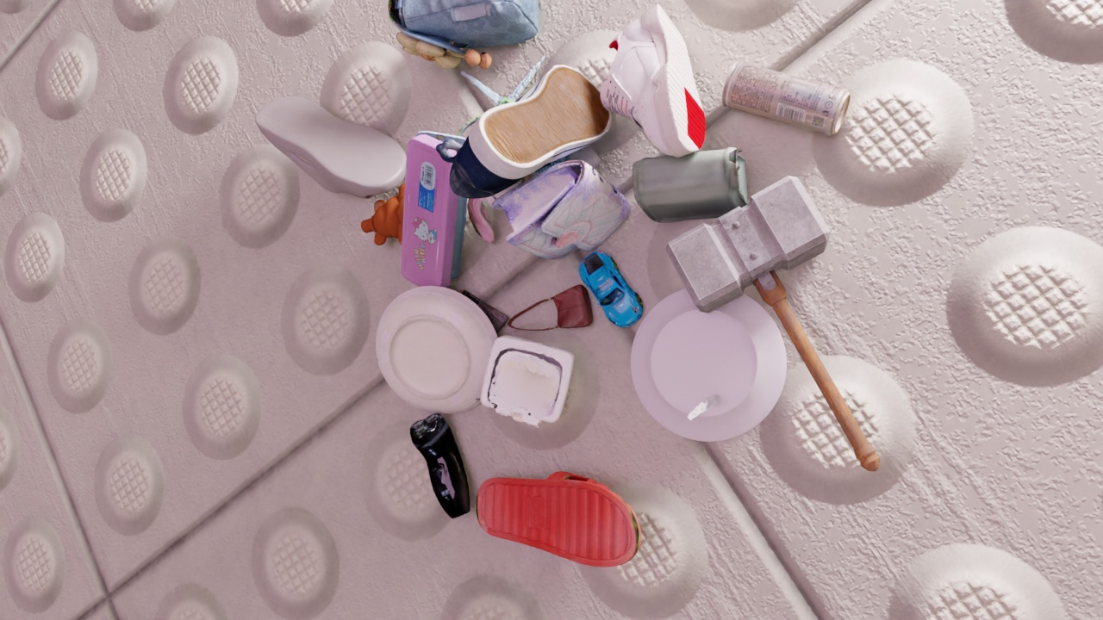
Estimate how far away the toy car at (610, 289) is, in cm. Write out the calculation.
Opposite edges: (587, 255), (634, 323)
Physical size across the line of sight ~ 10.5 cm
Size in the image = sqrt((634 - 587)**2 + (323 - 255)**2) = 83 px
Focal length ~ 790 px
Depth = focal length * physical size / size in the image = 790 * 10.5 / 83 = 99.9 cm
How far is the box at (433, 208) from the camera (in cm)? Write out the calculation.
Opposite edges: (438, 132), (430, 285)
Physical size across the line of sight ~ 20.0 cm
Size in the image = sqrt((438 - 430)**2 + (285 - 132)**2) = 153 px
Depth = focal length * physical size / size in the image = 790 * 20.0 / 153 = 103.3 cm
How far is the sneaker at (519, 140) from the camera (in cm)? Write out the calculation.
Opposite edges: (450, 171), (599, 92)
Physical size across the line of sight ~ 20.2 cm
Size in the image = sqrt((599 - 450)**2 + (171 - 92)**2) = 169 px
Depth = focal length * physical size / size in the image = 790 * 20.2 / 169 = 94.4 cm
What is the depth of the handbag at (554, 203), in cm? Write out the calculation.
Opposite edges: (510, 244), (612, 185)
Physical size across the line of sight ~ 14.3 cm
Size in the image = sqrt((612 - 510)**2 + (244 - 185)**2) = 118 px
Depth = focal length * physical size / size in the image = 790 * 14.3 / 118 = 95.7 cm
